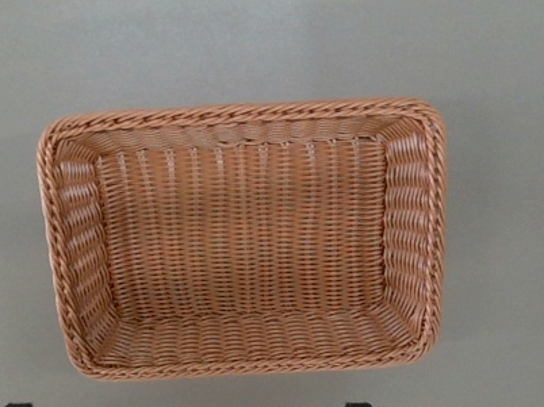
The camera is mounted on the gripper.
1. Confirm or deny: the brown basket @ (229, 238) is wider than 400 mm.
no
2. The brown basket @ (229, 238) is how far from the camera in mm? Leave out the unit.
513
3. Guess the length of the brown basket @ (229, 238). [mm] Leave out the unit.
338
